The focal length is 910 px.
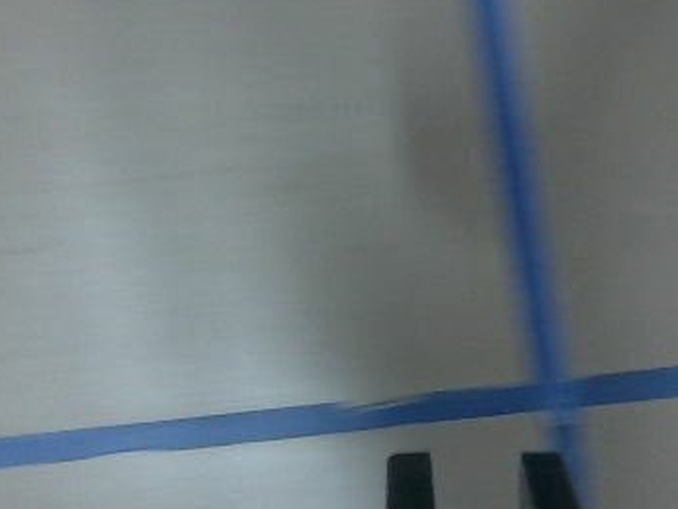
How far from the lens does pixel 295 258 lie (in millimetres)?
271

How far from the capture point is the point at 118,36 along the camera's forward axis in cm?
25.7

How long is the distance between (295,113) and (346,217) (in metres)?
0.034

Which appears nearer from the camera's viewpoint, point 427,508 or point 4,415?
point 427,508

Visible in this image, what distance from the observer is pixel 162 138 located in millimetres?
265

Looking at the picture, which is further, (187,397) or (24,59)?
(187,397)

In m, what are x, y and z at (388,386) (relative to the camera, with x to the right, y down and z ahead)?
(0.015, 0.040, 0.280)

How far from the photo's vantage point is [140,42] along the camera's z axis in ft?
0.845

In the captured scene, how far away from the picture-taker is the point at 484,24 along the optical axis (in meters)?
0.249

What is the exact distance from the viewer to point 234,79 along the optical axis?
0.258 metres

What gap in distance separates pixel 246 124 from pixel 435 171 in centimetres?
5.6

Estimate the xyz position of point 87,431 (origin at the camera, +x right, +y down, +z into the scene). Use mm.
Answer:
(-77, 54, 292)

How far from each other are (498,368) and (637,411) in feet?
0.148

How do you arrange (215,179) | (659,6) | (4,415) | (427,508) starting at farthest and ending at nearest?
(4,415), (215,179), (659,6), (427,508)

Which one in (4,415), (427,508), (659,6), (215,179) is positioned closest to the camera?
(427,508)

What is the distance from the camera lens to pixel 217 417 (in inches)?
11.31

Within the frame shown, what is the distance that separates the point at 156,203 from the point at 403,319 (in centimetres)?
8.0

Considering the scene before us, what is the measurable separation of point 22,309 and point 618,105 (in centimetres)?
18.5

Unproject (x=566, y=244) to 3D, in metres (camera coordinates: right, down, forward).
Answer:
(0.067, -0.003, 0.264)

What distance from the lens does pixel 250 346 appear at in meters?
0.280

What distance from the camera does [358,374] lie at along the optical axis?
0.280m

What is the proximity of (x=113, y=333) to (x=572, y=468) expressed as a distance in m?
0.146

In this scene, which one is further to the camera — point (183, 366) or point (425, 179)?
point (183, 366)
